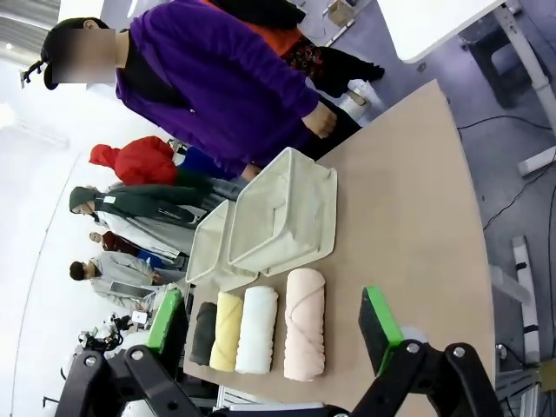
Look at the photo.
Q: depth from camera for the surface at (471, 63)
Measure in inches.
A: about 54.3in
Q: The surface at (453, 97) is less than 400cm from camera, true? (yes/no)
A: yes
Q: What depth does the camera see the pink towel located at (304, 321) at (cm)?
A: about 56.1cm
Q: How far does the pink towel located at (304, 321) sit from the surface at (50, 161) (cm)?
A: about 609.2cm
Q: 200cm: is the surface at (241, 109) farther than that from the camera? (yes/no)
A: no
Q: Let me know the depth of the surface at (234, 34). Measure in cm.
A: about 70.3cm
